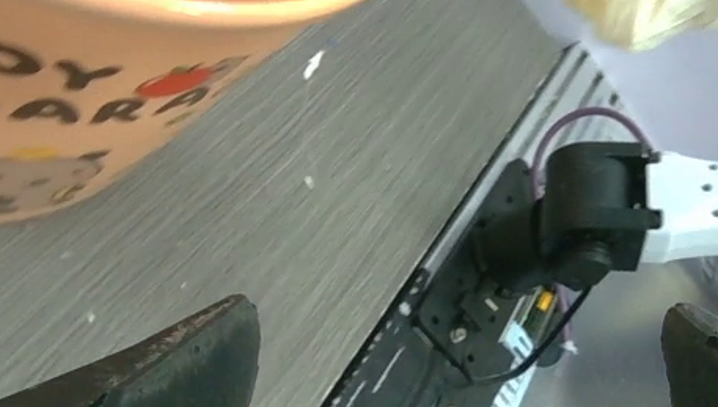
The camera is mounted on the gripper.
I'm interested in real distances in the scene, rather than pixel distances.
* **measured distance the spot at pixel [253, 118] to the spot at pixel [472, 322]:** 20.9 centimetres
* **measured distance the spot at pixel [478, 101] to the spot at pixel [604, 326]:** 23.5 centimetres
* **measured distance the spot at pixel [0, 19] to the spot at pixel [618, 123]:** 66.5 centimetres
